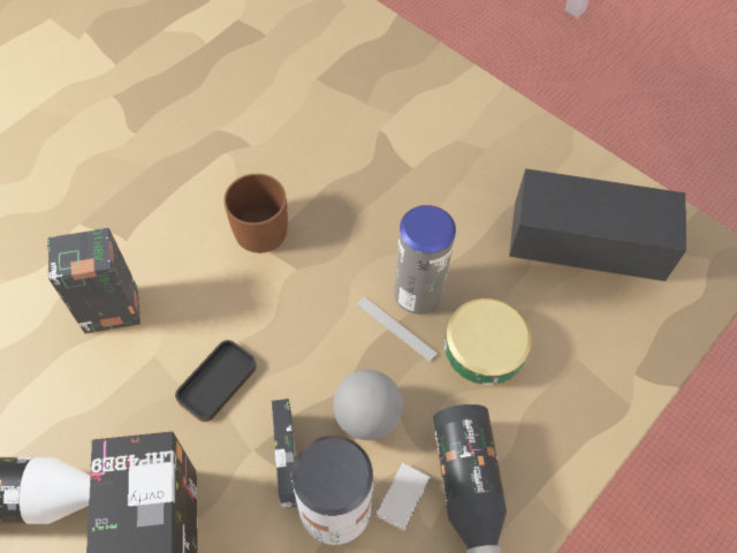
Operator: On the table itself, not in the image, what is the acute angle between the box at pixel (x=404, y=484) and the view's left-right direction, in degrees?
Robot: 62
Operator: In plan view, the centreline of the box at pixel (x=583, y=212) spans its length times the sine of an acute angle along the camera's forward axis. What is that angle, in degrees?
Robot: 10
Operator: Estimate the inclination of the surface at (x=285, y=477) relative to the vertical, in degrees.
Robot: 90
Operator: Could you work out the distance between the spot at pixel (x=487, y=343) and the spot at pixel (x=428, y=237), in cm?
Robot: 13.3
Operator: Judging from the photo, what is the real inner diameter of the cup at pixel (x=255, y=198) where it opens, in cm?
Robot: 6.1
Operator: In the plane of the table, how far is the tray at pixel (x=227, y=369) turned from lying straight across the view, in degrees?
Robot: 53
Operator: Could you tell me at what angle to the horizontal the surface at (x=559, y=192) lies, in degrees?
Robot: 0
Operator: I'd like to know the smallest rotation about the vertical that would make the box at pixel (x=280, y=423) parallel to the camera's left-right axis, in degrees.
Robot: 83
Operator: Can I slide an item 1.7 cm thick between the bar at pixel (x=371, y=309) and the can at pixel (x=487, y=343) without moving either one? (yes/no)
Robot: No
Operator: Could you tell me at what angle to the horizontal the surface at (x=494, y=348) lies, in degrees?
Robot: 0
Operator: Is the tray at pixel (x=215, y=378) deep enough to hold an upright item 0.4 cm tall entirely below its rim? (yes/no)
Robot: Yes
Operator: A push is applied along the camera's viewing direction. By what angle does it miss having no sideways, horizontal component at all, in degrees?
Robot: 29
